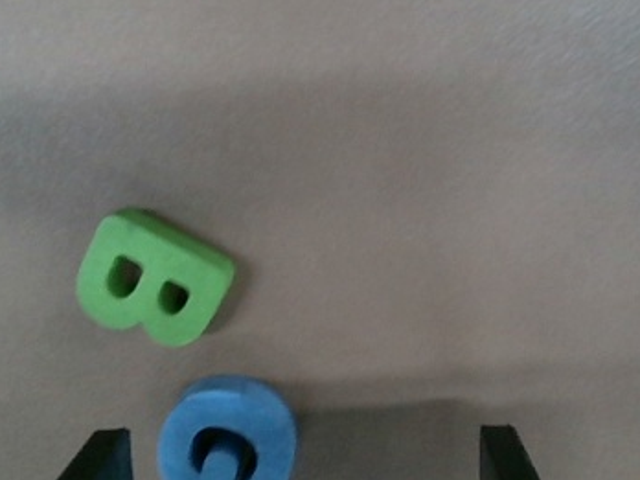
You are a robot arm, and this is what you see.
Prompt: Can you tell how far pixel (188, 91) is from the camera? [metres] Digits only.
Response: 0.157

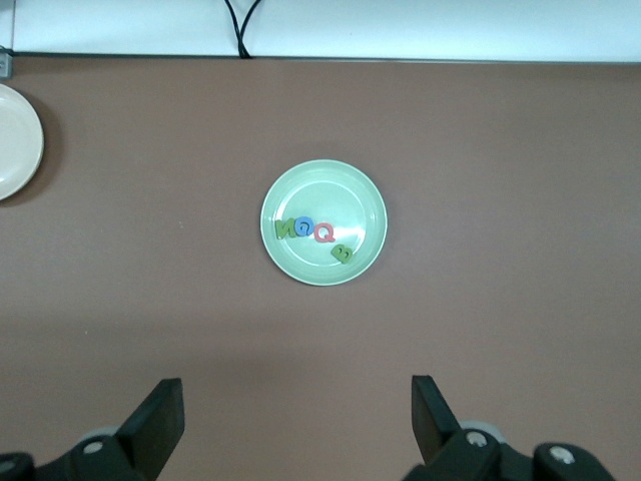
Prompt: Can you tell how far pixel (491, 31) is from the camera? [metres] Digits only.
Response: 0.660

